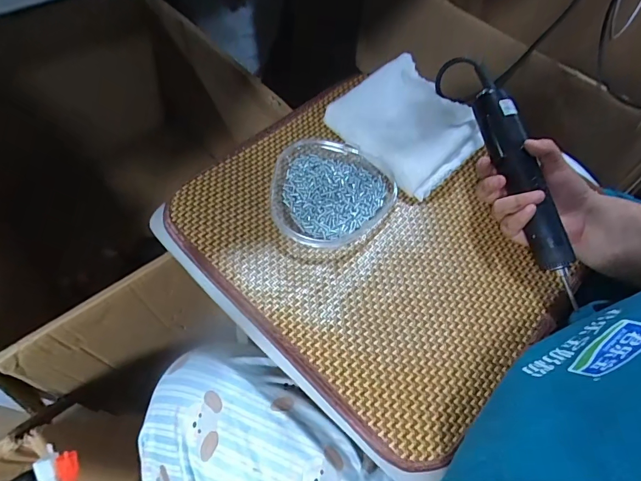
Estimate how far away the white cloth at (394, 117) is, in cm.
48.7
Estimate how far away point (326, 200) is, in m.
0.45
